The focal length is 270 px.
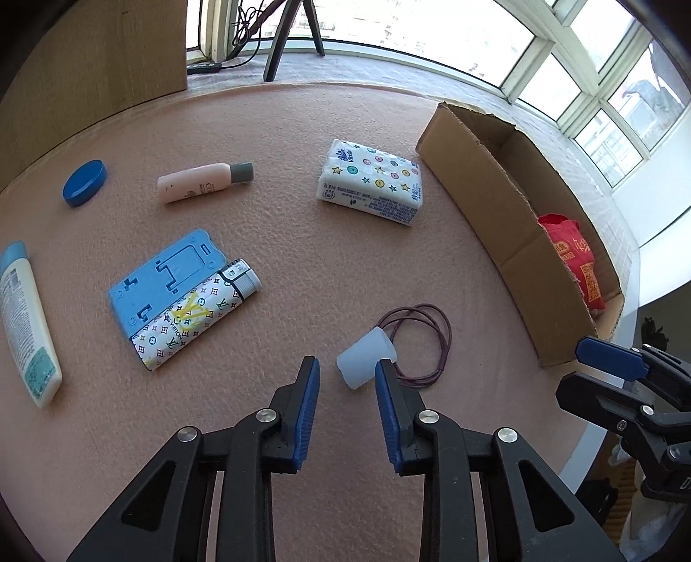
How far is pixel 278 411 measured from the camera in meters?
0.080

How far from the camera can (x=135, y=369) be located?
0.364 feet

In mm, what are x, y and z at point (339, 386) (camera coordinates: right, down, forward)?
(-4, 50, 140)

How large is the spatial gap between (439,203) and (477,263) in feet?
0.211

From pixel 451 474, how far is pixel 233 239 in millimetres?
166

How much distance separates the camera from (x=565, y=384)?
0.085 m

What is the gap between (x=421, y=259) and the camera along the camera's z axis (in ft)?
0.623

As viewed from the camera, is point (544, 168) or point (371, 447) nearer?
point (371, 447)

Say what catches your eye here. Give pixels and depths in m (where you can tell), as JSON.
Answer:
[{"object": "patterned case", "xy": [194, 318], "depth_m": 0.124}, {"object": "blue stand", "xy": [166, 276], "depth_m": 0.131}, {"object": "tissue pack", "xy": [371, 186], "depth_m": 0.170}, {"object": "small white cap", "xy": [366, 358], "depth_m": 0.132}, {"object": "white tube", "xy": [23, 320]}, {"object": "blue lid", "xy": [84, 182]}]

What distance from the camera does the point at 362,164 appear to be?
0.175 m

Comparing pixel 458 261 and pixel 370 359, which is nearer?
pixel 370 359

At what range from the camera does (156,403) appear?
0.355 feet

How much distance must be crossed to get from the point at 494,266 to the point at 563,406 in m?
0.151

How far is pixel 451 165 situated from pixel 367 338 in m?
0.183

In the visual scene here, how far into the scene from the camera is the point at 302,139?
21.5 centimetres

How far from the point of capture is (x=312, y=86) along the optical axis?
26.9 cm

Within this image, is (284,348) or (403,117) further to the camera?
(403,117)

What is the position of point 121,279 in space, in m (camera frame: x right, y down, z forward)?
(-0.146, -0.010, 0.126)
